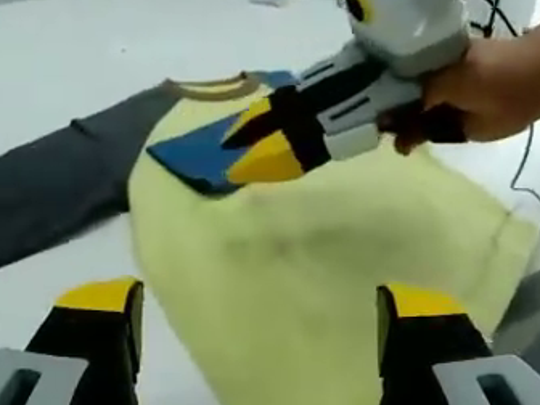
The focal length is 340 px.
**Measure how much further back the surface at column 331, row 225 is relative to the surface at column 2, row 339. Give it in cm.**
13.6 cm

**Quick one: depth of the surface at column 338, row 21, in cm?**
96.8 cm

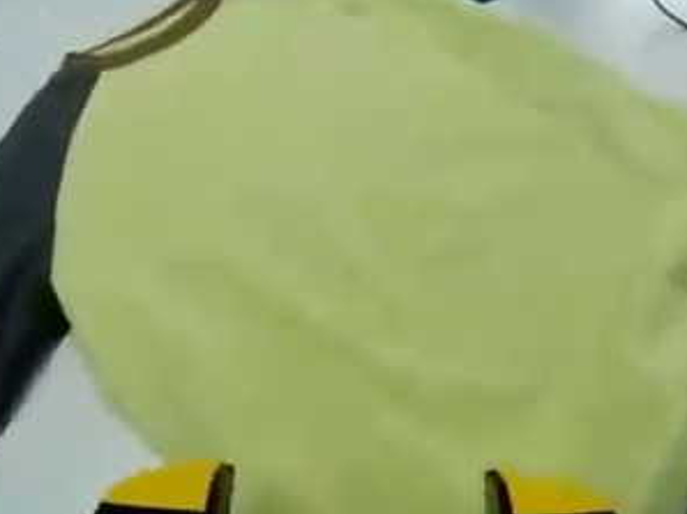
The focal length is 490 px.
**Measure how much further back the surface at column 74, row 289 is relative to the surface at column 416, row 452. Give it in cm.**
4.0 cm

**Quick one: depth of the surface at column 367, row 286, in cm?**
19.0 cm

